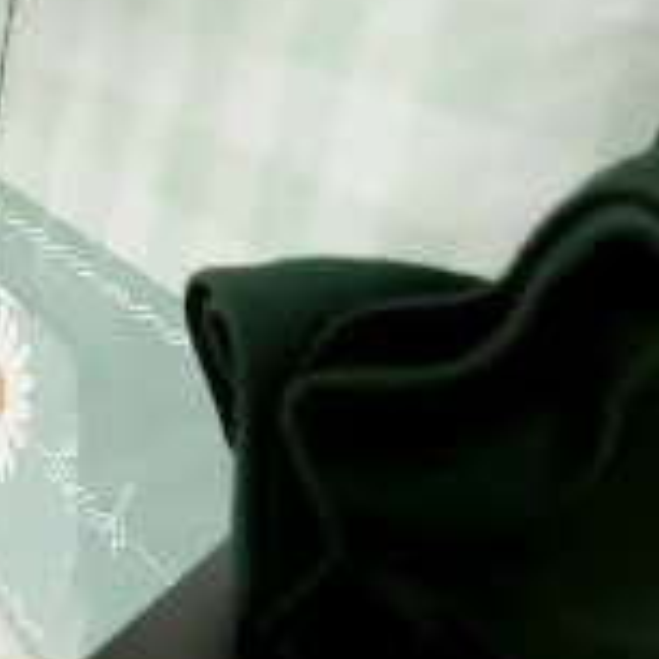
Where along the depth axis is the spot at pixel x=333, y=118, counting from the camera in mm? 385 mm
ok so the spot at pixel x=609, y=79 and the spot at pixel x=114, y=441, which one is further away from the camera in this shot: the spot at pixel x=114, y=441
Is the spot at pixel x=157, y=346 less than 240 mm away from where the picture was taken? no
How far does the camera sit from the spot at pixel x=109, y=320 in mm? 524 mm
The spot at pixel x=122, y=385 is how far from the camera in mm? 514 mm
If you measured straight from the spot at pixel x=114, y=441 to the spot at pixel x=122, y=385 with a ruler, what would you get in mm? 32 mm
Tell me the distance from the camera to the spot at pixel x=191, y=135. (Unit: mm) 459 mm
